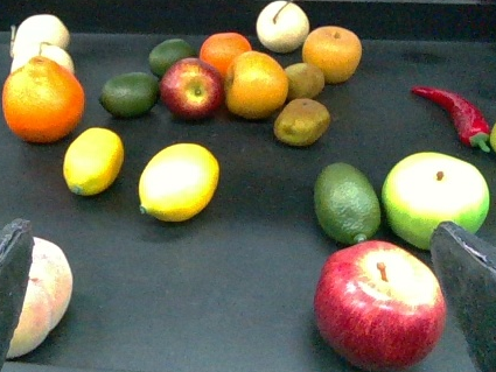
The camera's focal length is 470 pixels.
fingertip-to-green apple seen at (435, 192) lateral offset = 200 millimeters right
claw alignment to the red apple seen at (379, 304) = 108 millimeters right, 163 millimeters down
lateral correction for the avocado = 131 millimeters right
remaining end effector advance to the green apple seen at (435, 192) = 240 millimeters
the avocado distance along gripper axis = 250 millimeters
the red apple seen at (379, 304) distance from viewpoint = 283 millimeters
